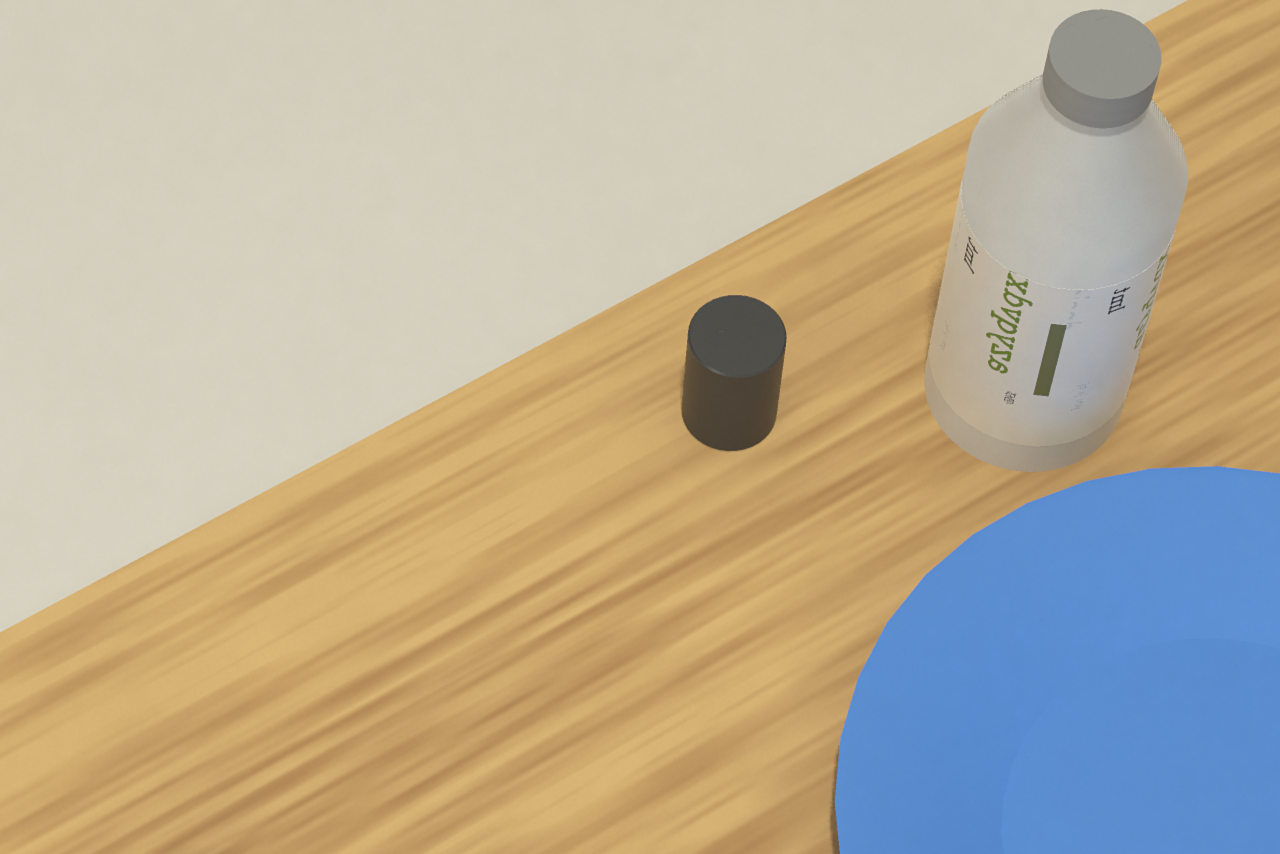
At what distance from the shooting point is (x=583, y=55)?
3.674ft

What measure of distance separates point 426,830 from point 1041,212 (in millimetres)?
244

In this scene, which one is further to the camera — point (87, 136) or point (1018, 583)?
point (87, 136)

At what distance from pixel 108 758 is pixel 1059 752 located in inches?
10.67

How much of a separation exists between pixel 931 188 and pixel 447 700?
0.776ft

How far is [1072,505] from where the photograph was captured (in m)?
1.013

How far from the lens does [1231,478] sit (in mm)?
1019

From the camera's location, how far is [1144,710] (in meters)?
0.996

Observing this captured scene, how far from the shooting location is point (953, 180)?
3.601ft

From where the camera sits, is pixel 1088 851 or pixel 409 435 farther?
pixel 409 435

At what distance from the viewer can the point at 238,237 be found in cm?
107.7

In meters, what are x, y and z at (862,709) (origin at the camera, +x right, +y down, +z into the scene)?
(0.063, 0.080, 0.974)

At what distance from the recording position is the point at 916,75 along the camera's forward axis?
3.676 feet

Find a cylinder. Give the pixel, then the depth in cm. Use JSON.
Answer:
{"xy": [733, 372], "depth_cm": 100.6}

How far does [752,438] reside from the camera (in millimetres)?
1038

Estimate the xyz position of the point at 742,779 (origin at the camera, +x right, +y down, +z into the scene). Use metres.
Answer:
(0.029, 0.100, 0.985)

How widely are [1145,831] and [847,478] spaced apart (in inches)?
5.58
